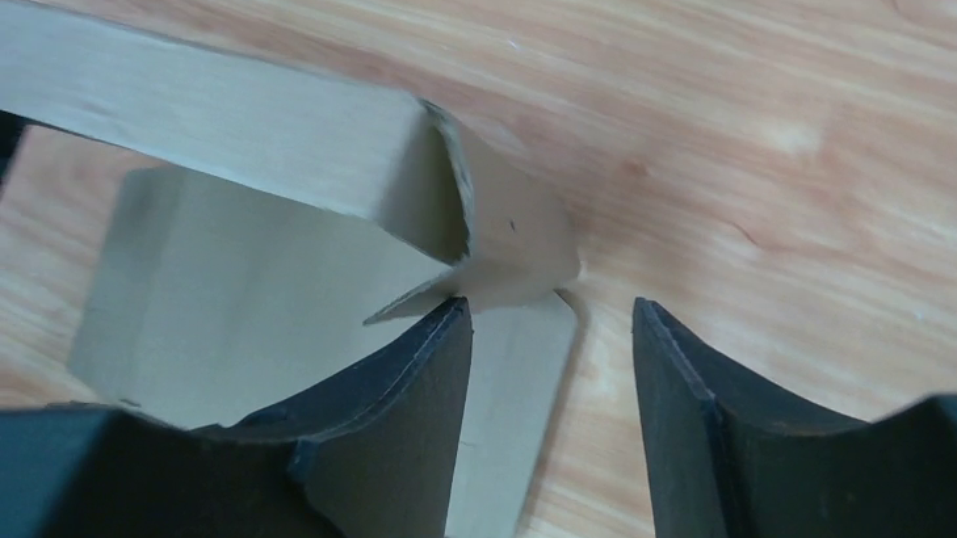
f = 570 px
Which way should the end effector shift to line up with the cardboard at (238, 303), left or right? left
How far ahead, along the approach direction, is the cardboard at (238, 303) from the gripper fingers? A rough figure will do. ~0.07 m
